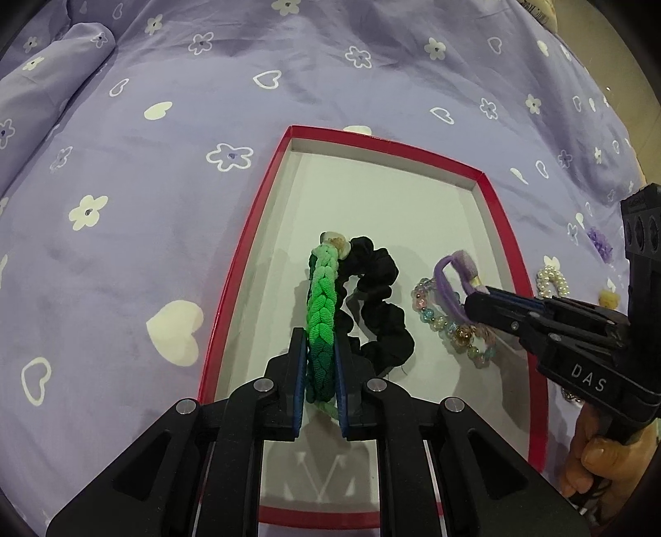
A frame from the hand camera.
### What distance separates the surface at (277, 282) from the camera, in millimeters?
160 mm.

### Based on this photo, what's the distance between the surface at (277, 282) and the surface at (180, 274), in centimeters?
The distance is about 6.4 cm.

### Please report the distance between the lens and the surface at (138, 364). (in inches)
4.5 in.

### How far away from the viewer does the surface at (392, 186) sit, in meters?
About 0.219 m.

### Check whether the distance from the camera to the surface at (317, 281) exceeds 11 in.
no

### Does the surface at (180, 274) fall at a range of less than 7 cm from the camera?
no

